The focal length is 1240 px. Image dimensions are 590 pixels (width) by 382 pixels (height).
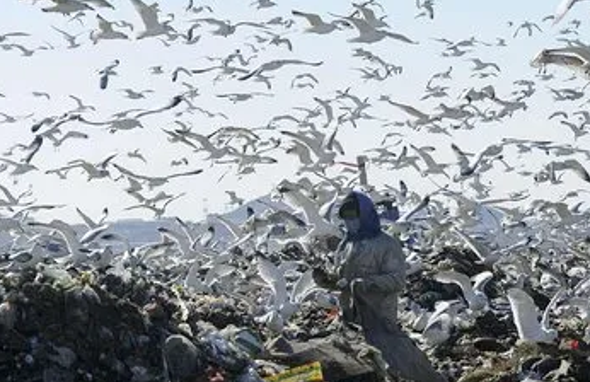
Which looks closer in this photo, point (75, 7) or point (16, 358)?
point (16, 358)

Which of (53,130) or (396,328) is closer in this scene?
(396,328)

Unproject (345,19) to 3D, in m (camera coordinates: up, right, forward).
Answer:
(1.93, 0.57, 13.86)

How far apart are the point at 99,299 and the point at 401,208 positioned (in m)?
16.6

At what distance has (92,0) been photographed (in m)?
12.4

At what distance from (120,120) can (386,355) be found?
22.5 ft

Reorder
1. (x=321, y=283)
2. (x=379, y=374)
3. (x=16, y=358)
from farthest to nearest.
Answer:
(x=321, y=283), (x=379, y=374), (x=16, y=358)

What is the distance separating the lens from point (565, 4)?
9687 mm

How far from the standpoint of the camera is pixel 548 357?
28.6 feet

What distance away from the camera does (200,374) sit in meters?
7.11

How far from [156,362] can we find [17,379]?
31.9 inches

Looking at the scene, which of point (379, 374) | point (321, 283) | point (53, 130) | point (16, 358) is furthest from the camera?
point (53, 130)

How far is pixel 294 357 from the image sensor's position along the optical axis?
8134 mm

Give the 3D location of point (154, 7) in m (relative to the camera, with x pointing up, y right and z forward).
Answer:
(2.01, -1.55, 13.55)

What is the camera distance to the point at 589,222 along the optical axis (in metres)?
26.2

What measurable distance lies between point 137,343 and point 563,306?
5.53 m

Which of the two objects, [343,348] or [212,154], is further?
[212,154]

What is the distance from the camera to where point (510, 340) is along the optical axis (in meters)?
10.7

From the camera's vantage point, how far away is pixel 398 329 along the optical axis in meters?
8.73

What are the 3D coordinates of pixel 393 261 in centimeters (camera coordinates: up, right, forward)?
(-49, 68, 859)

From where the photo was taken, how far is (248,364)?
7486 mm

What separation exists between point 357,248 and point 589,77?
2799 mm

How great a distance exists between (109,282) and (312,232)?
21.7 ft
